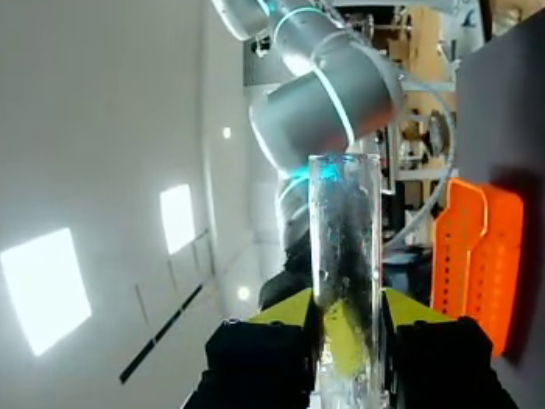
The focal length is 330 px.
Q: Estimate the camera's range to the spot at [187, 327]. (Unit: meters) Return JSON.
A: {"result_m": 3.25}
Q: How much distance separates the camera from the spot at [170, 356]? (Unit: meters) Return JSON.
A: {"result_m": 2.80}
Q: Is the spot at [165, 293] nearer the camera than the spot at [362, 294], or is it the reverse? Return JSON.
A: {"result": "spot at [362, 294]"}
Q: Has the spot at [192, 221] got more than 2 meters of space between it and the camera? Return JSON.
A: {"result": true}
